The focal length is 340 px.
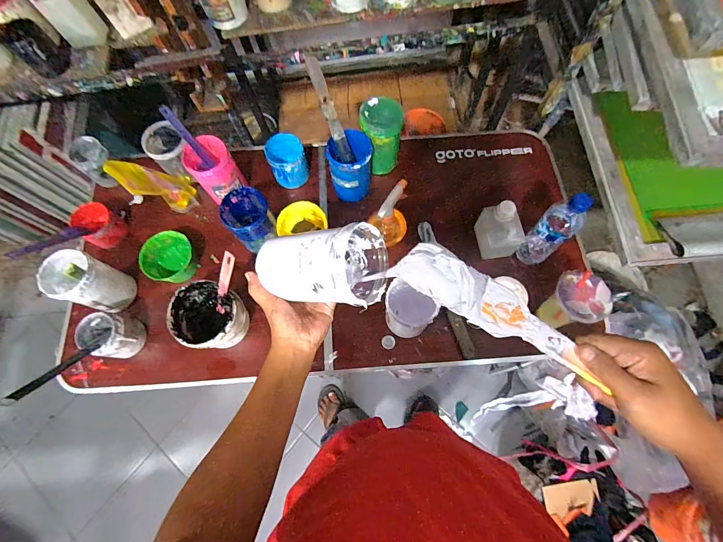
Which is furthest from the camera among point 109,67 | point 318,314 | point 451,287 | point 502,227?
point 109,67

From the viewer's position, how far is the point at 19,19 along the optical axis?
0.828m

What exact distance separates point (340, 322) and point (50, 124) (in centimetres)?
106.8

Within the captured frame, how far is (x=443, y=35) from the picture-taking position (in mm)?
885

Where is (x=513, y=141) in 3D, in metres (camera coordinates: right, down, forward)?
(0.396, -0.338, 0.896)

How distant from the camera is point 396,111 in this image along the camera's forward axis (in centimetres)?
75.7

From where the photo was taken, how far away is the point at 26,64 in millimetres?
870

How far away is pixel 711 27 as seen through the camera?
1.613ft

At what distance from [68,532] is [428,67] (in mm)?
2293

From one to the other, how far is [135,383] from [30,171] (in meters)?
0.833

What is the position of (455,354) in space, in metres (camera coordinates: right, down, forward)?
(0.197, 0.176, 0.723)

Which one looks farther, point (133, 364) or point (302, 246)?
point (133, 364)

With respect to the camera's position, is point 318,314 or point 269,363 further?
point 318,314

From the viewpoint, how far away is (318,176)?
882mm

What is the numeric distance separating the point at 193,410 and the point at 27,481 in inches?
24.83

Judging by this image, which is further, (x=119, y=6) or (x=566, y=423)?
(x=566, y=423)

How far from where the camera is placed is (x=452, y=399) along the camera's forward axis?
130.5 centimetres

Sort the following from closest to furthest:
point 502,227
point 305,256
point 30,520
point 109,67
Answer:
point 305,256, point 502,227, point 109,67, point 30,520

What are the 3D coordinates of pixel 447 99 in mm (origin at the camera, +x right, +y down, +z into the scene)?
(394, -784, 1566)

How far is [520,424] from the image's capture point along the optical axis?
1.278 metres

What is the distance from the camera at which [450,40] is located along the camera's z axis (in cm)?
93.5

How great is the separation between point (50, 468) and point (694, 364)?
2199 mm

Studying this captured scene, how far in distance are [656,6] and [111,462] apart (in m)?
1.992
